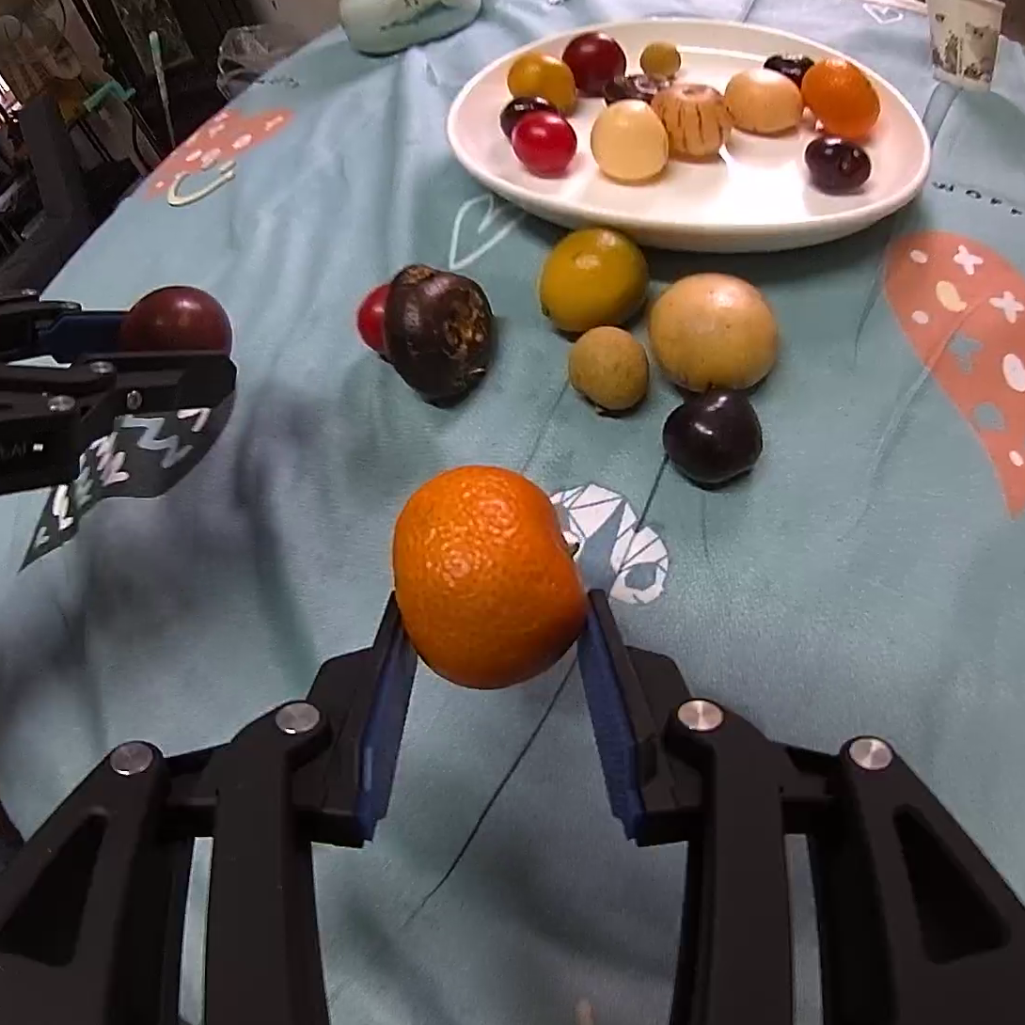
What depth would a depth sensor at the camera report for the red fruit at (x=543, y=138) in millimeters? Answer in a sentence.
The camera sees the red fruit at (x=543, y=138) at a depth of 246 mm.
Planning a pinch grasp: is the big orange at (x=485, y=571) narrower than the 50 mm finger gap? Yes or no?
yes
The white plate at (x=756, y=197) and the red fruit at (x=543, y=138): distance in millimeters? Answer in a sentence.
Between the white plate at (x=756, y=197) and the red fruit at (x=543, y=138), the distance is 104 mm.
